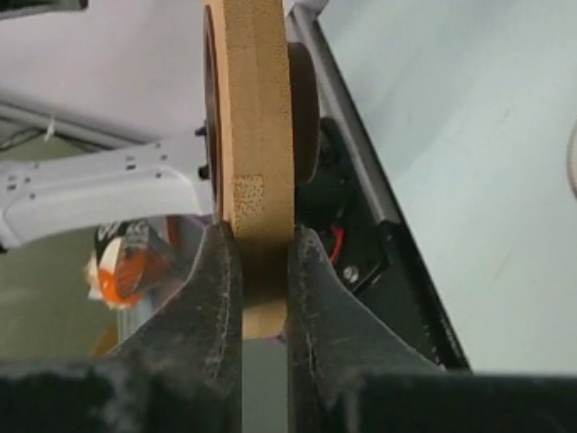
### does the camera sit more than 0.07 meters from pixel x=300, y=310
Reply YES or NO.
YES

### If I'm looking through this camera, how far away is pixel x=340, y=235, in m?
I'd say 0.624 meters.

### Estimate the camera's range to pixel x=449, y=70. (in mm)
569 millimeters or so.

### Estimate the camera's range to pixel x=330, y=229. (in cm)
63.2 centimeters.

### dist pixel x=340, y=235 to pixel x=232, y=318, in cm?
Close to 53.4 centimeters.

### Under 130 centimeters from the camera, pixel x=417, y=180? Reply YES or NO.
YES

